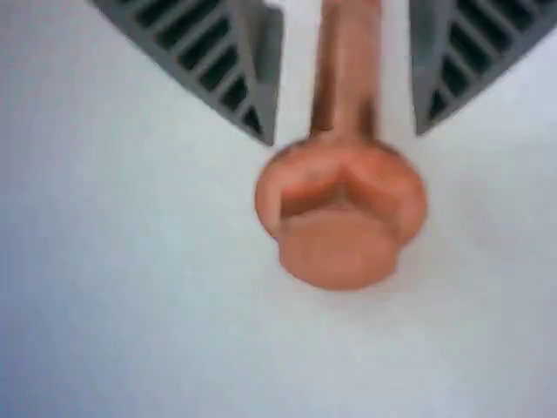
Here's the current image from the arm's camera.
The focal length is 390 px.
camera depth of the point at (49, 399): 9.7 inches.
